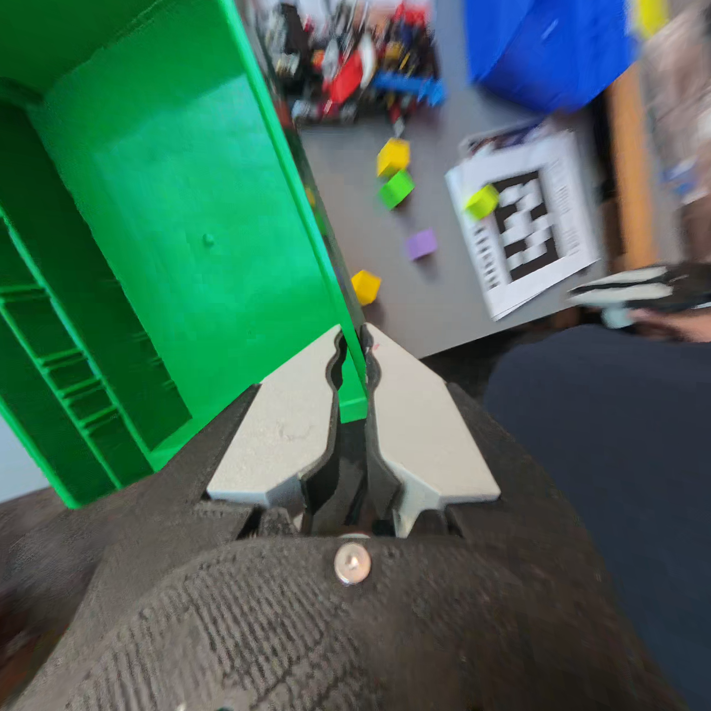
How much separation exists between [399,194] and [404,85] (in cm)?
10.4

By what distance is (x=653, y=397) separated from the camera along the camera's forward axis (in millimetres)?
222

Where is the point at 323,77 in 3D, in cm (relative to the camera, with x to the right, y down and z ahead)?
(-3.2, -27.6, 29.6)

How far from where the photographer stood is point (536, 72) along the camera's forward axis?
1.281 feet

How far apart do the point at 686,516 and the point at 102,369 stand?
355 millimetres

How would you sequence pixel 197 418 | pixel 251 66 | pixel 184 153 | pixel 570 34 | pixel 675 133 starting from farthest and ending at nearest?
1. pixel 675 133
2. pixel 570 34
3. pixel 197 418
4. pixel 184 153
5. pixel 251 66

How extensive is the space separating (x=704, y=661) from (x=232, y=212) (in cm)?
34.1

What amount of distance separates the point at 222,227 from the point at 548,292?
1.664 feet

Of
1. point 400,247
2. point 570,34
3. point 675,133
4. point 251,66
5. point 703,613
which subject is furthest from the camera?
point 675,133

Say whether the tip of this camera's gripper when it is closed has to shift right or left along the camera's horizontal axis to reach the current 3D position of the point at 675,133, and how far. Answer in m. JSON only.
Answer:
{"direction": "right", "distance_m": 0.528}

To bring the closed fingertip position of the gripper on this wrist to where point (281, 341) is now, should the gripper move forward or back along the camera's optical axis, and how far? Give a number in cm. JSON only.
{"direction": "forward", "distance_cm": 6.0}

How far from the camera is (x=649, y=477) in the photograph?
18.7 centimetres

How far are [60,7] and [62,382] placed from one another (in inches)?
7.93

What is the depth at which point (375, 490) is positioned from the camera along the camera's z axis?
77 mm

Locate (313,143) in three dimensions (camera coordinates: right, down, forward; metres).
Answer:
(-0.046, -0.232, 0.326)

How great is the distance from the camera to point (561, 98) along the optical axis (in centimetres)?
43.9

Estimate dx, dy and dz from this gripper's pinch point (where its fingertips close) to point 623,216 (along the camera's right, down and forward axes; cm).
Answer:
(48.9, -23.9, 39.3)

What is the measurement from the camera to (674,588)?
0.151m

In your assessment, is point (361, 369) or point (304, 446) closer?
point (304, 446)

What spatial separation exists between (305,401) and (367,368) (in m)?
0.030

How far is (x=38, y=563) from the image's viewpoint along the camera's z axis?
0.735 metres

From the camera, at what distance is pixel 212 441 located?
76mm

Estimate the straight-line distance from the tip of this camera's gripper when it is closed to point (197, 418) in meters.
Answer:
0.164

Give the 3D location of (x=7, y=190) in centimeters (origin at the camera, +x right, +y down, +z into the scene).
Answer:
(-20.7, -9.8, 17.8)

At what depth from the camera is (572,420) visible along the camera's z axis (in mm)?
246

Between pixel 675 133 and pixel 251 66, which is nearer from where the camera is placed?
pixel 251 66

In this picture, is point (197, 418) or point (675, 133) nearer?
point (197, 418)
